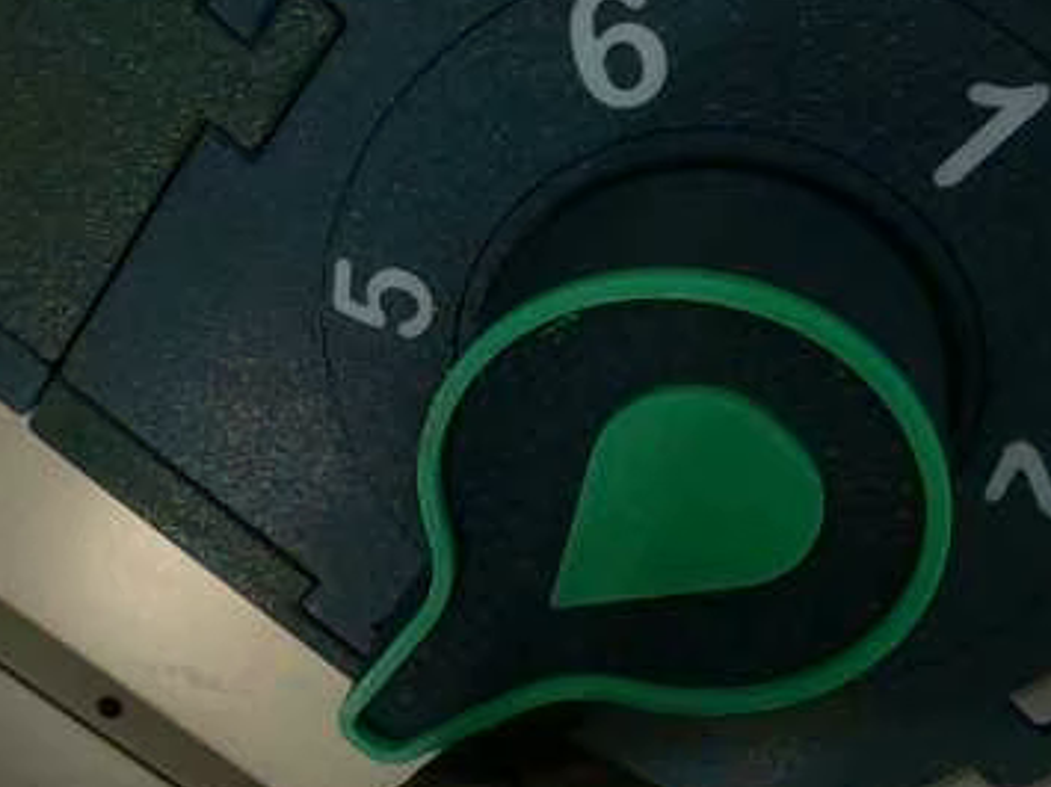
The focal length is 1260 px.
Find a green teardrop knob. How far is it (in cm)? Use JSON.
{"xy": [682, 504], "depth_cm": 9.5}
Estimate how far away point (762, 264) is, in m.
0.088
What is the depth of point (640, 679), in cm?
11.0
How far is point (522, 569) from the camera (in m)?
0.106
